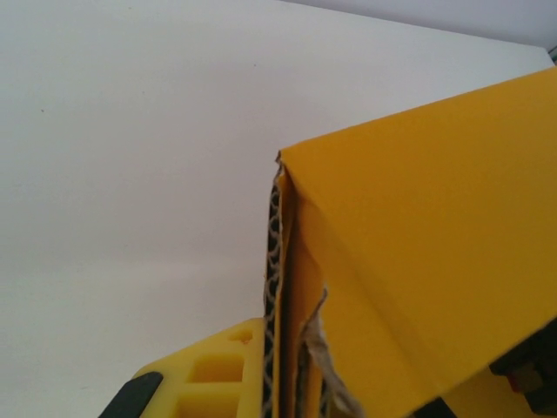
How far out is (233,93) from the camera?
0.328m

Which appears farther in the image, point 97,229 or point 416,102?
point 416,102

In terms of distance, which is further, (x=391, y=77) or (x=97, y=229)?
(x=391, y=77)

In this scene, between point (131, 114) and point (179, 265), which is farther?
point (131, 114)

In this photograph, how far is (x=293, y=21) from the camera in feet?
1.309

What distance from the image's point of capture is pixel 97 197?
25.1 centimetres

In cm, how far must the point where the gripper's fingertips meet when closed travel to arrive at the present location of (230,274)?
17.1

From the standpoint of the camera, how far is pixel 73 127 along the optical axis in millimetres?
265

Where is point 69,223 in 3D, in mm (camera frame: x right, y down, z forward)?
(-145, 10, 238)

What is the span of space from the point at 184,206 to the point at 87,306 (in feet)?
0.314

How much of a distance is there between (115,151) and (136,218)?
59 mm

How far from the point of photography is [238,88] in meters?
0.333

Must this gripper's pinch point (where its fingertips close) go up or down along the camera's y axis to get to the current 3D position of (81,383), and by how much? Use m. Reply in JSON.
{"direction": "down", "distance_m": 0.071}

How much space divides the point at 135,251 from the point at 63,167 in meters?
0.084

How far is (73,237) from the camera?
23.5 cm

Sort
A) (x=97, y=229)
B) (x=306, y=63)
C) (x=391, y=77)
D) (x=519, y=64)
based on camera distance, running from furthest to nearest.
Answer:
(x=519, y=64), (x=391, y=77), (x=306, y=63), (x=97, y=229)

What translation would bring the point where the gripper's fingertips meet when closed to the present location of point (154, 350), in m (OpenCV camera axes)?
(-0.082, 0.059, 0.131)

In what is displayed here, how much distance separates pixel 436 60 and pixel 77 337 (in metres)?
0.508

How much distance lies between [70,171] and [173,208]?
0.080 m

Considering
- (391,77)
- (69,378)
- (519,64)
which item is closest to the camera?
(69,378)

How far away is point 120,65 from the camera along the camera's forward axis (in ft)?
0.987

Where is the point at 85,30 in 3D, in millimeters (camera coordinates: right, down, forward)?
(-171, -160, 304)

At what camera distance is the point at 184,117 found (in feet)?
0.984

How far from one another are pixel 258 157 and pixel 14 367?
8.83 inches

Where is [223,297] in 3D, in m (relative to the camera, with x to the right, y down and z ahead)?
(-0.038, 0.065, 0.251)

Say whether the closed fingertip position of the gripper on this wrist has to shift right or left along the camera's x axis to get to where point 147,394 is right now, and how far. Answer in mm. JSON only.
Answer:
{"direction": "left", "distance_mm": 24}

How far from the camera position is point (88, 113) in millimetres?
274
